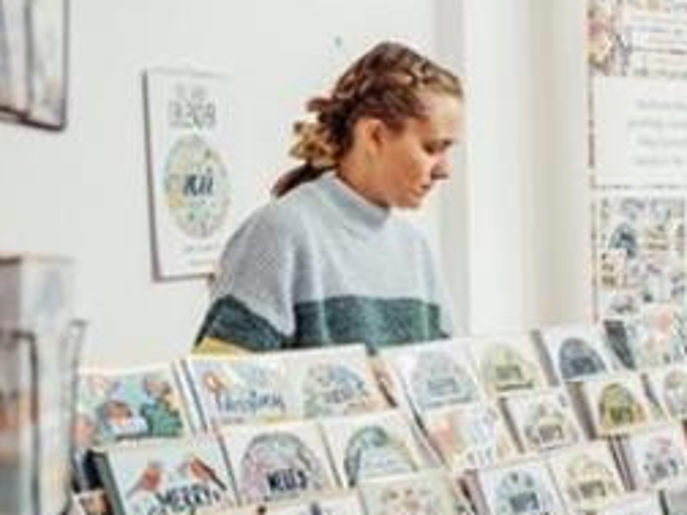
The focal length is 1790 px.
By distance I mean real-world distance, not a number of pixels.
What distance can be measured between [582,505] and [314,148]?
4.35 feet

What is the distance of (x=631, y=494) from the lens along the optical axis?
89.3 inches

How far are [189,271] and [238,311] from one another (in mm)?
995

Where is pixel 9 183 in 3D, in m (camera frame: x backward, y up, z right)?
(-3.55, 0.14, -0.63)

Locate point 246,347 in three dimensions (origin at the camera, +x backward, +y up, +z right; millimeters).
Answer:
(-3073, -152, -161)

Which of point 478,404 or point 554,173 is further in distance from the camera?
point 554,173

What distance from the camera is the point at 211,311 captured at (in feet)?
10.3

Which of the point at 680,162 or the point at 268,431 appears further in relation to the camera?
the point at 680,162

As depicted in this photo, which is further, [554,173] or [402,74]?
[554,173]

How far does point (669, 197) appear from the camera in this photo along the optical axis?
5.66 metres

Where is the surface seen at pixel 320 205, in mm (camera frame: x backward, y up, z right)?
(-3231, 92, -39)

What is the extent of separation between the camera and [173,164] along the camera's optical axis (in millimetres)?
3992

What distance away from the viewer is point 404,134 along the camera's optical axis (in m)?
3.26

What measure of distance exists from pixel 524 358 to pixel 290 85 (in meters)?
2.24

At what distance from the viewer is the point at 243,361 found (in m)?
2.03

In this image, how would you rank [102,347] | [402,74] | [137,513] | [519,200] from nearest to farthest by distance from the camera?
[137,513], [402,74], [102,347], [519,200]

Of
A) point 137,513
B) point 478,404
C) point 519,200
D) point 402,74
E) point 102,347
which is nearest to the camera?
point 137,513

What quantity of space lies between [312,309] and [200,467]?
4.28 ft

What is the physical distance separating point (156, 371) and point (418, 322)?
142 centimetres

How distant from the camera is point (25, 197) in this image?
359 cm

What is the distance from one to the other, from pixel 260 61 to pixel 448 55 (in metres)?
1.00

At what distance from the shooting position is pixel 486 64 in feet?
17.7

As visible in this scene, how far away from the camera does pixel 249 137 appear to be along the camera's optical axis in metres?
4.32
